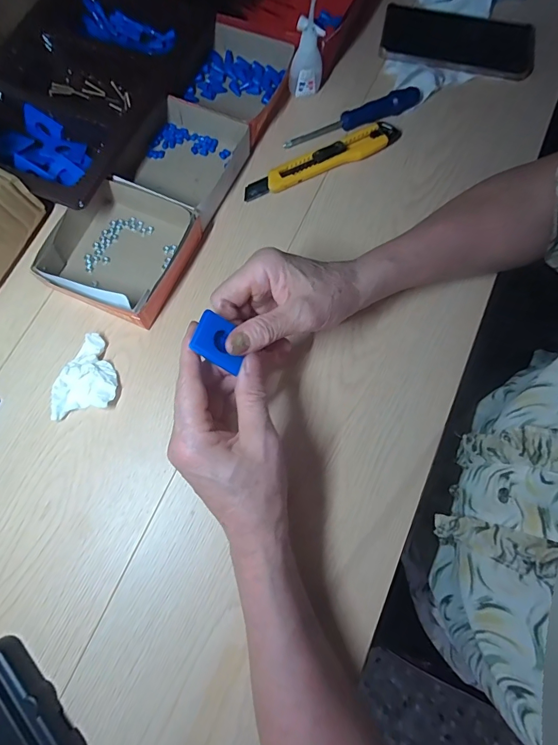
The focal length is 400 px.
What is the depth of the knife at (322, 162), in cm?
42.4
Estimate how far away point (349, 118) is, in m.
0.427
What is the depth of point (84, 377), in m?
0.353
